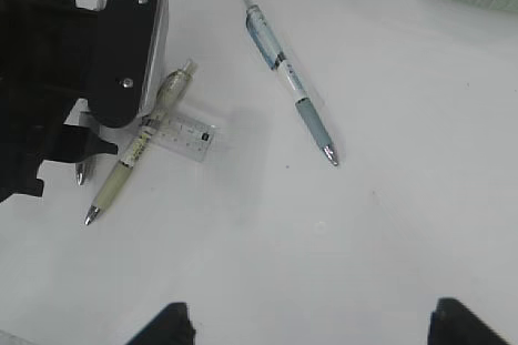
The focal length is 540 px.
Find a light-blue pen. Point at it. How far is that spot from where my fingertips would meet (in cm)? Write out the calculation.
Where the fingertips would meet: pixel (307, 316), depth ≈ 12.1 cm
Light-blue pen: pixel (257, 26), depth ≈ 41.9 cm
Forward = object depth − fingertip depth = 41.9 − 12.1 = 29.8 cm
Right of the fingertips ≈ -4.1 cm
Down from the fingertips ≈ -16.0 cm
Straight-line distance = √(forward² + right² + down²) = √(29.8² + (-4.1)² + (-16.0)²) = 34.1 cm
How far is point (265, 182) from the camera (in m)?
0.414
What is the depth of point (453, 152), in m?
0.402
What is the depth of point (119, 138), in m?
0.428
